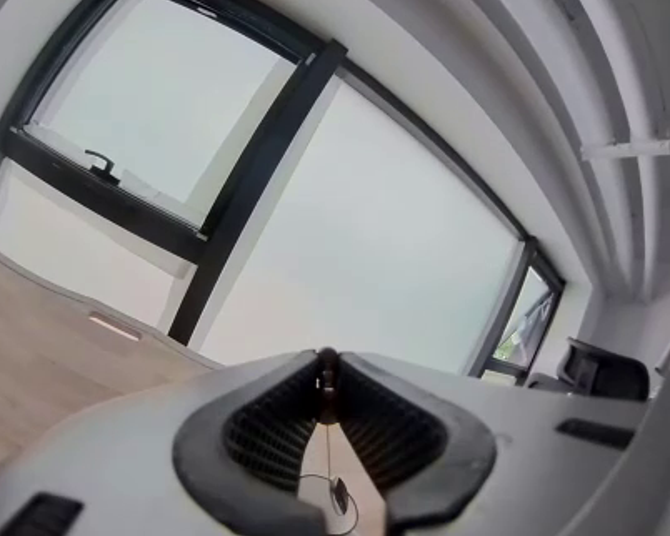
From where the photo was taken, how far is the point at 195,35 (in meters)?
0.587

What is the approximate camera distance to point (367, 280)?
3.623ft

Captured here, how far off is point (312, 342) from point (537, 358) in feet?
6.659

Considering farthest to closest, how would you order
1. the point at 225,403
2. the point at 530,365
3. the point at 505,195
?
the point at 530,365
the point at 505,195
the point at 225,403

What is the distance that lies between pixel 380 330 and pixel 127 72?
1481 millimetres

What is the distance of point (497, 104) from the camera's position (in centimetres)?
76.4

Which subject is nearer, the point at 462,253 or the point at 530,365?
the point at 462,253

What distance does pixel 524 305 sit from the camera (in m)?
1.900

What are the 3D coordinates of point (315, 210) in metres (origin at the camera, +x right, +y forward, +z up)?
(-0.074, 0.946, 0.221)

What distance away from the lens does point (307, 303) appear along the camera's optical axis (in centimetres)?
101.9

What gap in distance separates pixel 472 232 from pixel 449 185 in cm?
32.0

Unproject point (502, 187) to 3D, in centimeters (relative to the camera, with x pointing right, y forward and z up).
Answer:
(89.5, 115.7, 40.2)

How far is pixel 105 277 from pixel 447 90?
138.2 centimetres

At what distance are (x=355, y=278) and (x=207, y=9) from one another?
47.75 inches

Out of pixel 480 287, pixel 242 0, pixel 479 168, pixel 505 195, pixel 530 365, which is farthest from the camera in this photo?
pixel 530 365

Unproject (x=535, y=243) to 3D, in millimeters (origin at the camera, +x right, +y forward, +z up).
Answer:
(1377, 1479, 123)

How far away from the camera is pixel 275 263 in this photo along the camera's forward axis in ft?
3.059

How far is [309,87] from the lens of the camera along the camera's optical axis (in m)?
0.725

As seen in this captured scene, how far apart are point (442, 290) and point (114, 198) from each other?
1.483m

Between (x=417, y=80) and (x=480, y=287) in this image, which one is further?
(x=480, y=287)

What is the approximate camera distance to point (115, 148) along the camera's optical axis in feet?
2.014

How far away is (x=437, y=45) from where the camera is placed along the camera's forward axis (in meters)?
0.608
